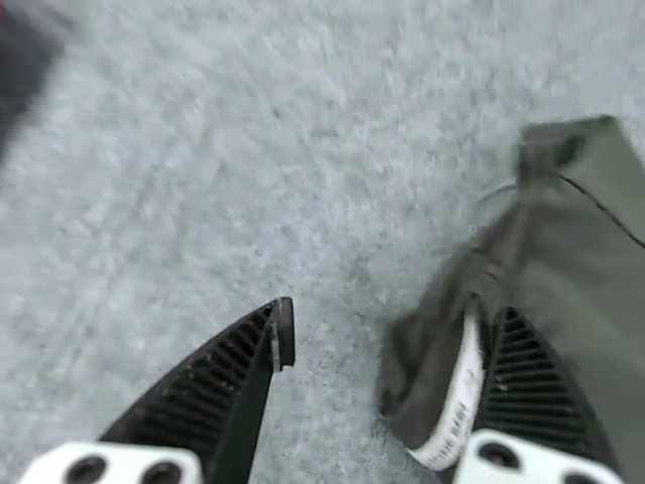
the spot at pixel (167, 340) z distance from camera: 17 centimeters
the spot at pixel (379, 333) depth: 18 centimeters
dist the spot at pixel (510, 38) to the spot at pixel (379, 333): 13 centimeters
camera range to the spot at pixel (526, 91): 19 centimeters
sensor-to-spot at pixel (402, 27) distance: 19 centimeters
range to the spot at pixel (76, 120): 17 centimeters
